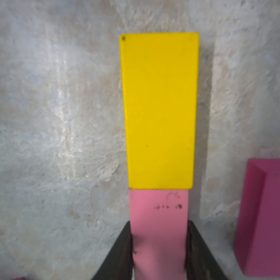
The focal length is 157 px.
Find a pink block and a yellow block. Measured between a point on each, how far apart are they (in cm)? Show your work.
Pink block: at (159, 208), depth: about 7.7 cm
Yellow block: at (159, 109), depth: about 6.6 cm
Gap across the image: about 4.3 cm
Depth gap = 7.7 - 6.6 = 1.1 cm
Total distance = sqrt(gap across the image^2 + depth gap^2) = sqrt(4.3^2 + 1.1^2) = 4.4 cm
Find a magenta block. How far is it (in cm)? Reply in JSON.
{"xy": [279, 218], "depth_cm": 7.8}
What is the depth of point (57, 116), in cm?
8.2
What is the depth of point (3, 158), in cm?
8.7
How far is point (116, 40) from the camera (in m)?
0.074
